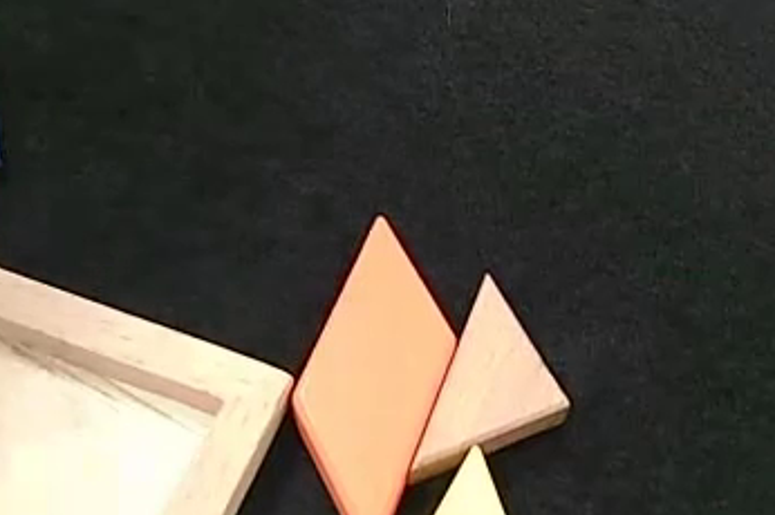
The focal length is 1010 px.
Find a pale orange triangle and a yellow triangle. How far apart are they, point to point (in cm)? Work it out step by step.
Pale orange triangle: pixel (491, 392), depth ≈ 18.9 cm
Yellow triangle: pixel (469, 511), depth ≈ 17.7 cm
Gap across the image ≈ 2.1 cm
Depth gap = 18.9 − 17.7 = 1.2 cm
Total distance = √(gap across the image² + depth gap²) = √(2.1² + 1.2²) = 2.4 cm
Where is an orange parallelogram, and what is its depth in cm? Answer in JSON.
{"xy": [372, 384], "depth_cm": 18.7}
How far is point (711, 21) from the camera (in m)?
0.260
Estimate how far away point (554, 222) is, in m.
0.220
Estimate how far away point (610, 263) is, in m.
0.218
